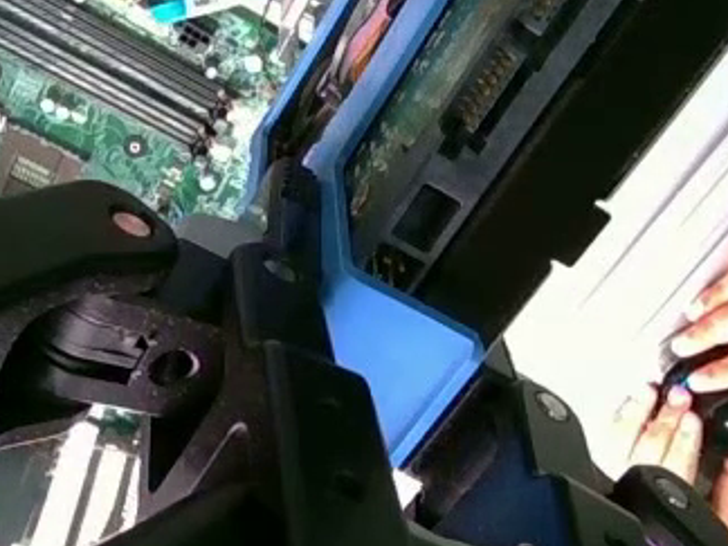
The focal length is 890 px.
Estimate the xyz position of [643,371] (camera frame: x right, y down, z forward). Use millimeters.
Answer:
(165, 59, 533)

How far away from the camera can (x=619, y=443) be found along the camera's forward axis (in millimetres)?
525

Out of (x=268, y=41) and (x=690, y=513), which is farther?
(x=268, y=41)

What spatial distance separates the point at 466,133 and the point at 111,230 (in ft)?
0.18

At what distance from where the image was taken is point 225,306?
111 mm

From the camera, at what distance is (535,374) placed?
530 millimetres

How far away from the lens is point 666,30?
0.12 metres

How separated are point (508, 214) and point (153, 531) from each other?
7.5 cm

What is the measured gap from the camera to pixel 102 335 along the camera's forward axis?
0.10 meters

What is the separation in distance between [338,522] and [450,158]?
0.225ft

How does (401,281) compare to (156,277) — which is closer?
(156,277)

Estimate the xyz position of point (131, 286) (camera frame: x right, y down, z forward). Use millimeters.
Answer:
(-27, 2, 101)

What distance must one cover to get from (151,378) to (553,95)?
0.07 m

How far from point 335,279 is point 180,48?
308 millimetres

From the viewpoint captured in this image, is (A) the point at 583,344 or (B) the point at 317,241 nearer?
(B) the point at 317,241

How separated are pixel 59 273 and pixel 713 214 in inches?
17.86

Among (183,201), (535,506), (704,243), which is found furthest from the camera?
(704,243)

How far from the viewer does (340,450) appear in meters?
0.09

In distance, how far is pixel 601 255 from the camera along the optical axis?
0.50 meters

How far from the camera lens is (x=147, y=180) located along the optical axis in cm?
43.7

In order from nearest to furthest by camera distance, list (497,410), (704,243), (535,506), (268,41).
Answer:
(535,506), (497,410), (268,41), (704,243)

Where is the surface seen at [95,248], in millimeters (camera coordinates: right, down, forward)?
(-30, -3, 99)

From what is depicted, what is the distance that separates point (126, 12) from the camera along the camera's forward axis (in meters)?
0.40
